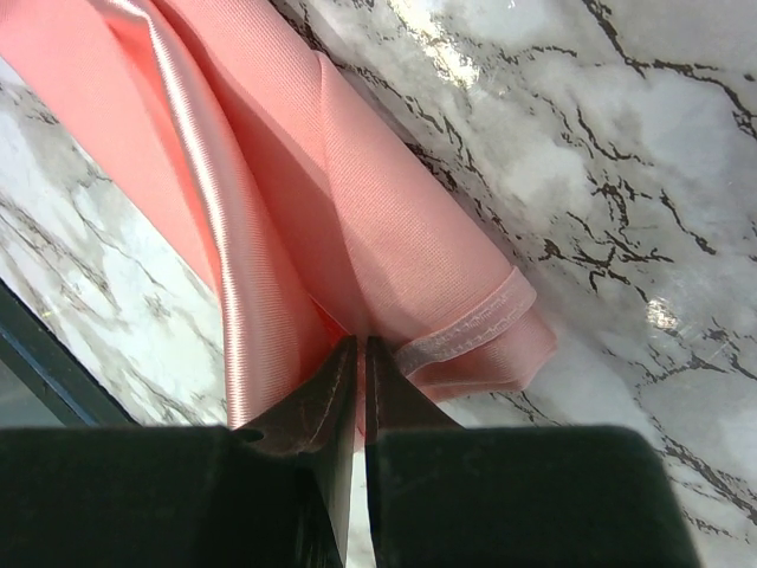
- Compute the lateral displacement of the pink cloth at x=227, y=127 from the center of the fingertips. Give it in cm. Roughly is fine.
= left: 3
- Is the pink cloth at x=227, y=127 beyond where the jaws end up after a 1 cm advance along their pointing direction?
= yes
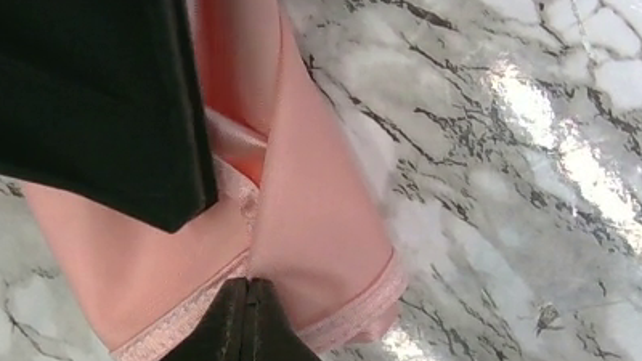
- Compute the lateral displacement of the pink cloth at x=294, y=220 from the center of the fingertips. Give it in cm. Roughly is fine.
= right: 1
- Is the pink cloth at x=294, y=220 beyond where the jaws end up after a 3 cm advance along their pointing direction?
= no
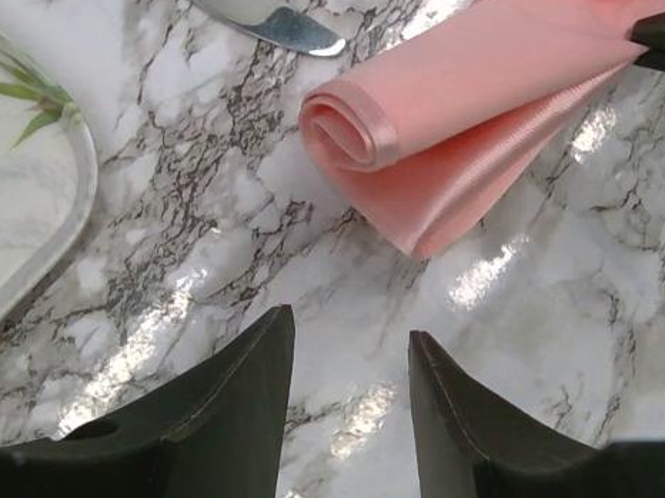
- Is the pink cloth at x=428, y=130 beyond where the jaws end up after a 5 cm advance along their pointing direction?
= yes
